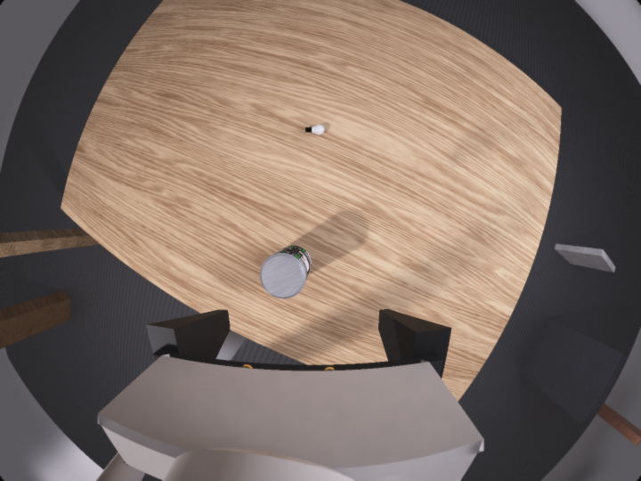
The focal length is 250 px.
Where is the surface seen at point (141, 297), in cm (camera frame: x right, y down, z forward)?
(-104.3, 33.6, 115.7)

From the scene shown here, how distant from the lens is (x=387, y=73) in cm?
42.4

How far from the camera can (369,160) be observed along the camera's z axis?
440 mm

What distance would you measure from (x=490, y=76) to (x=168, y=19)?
0.904 meters

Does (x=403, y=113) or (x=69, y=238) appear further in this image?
(x=69, y=238)

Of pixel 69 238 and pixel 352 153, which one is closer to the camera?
pixel 352 153

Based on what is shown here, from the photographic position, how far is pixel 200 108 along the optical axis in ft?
1.445

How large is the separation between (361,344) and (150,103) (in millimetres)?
742

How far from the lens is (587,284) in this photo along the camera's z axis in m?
1.067

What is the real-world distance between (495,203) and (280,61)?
21.72 inches

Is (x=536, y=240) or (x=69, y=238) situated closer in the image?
(x=536, y=240)

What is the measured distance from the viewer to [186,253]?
1.519ft

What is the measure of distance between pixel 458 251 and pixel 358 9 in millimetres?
615

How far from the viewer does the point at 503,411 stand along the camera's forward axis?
115.2 centimetres

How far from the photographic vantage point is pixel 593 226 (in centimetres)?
103.6

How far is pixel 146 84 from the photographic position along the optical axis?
438 millimetres

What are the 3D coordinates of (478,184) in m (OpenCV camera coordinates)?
(0.330, -0.116, 0.435)
